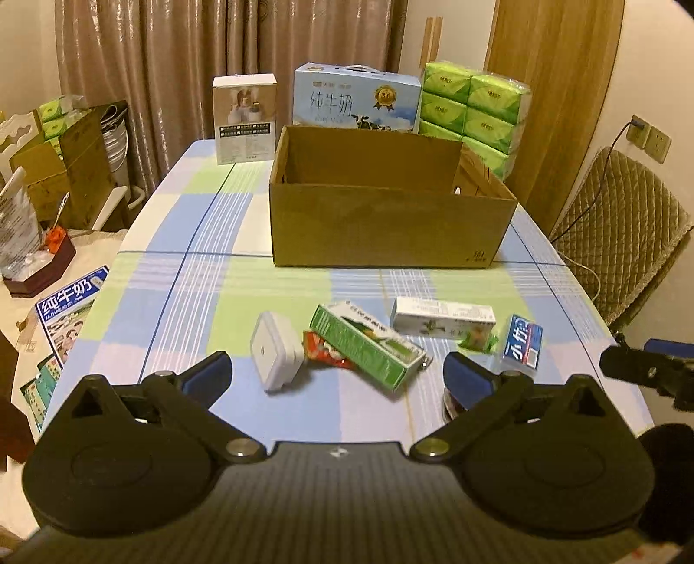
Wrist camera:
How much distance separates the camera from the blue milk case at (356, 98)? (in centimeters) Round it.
61 cm
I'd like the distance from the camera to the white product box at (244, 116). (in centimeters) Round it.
59 cm
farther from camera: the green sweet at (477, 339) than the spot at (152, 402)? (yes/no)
yes
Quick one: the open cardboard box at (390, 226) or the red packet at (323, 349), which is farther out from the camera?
the open cardboard box
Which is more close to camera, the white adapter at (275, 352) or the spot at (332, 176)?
the white adapter at (275, 352)
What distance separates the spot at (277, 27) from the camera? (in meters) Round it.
1.13 m
